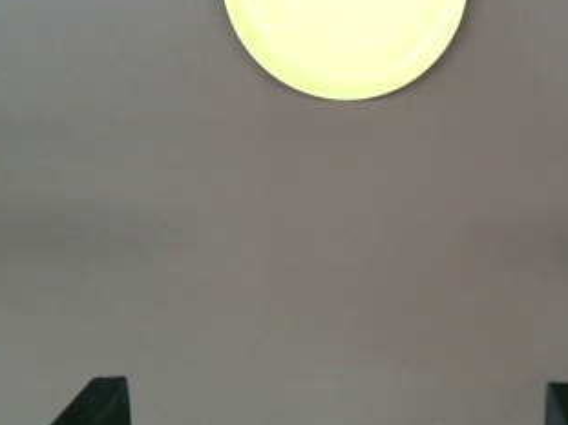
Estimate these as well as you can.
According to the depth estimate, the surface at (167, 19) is 56.5 cm from the camera.
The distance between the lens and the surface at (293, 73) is 55.4 cm.
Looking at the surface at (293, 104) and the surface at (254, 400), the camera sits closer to the surface at (293, 104).
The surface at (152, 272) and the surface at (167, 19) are 21.9 cm apart.
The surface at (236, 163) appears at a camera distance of 59.6 cm.
